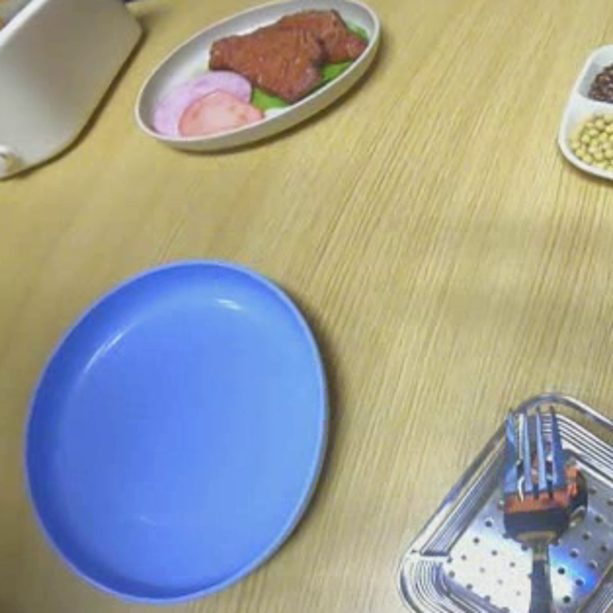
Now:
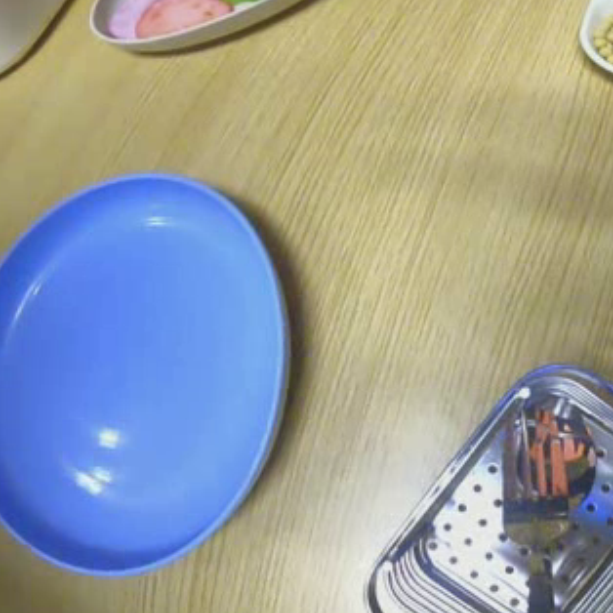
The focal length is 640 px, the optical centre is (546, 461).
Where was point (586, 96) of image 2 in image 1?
[566, 193]
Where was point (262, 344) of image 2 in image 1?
[304, 406]
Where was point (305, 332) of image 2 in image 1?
[340, 397]
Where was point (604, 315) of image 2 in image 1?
[590, 377]
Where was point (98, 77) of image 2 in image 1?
[146, 169]
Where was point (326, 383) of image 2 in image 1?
[359, 441]
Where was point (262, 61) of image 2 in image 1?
[293, 164]
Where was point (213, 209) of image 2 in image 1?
[259, 291]
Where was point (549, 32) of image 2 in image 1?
[533, 137]
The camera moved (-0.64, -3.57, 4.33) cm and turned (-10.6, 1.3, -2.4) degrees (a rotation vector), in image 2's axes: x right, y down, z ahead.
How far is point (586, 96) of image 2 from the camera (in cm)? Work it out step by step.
Same point in image 1: (566, 193)
Lens distortion: too large to triangulate
Estimated depth ≈ 26.3 cm
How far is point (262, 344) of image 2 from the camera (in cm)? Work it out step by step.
Same point in image 1: (304, 406)
Lens distortion: too large to triangulate
Estimated depth ≈ 24.8 cm
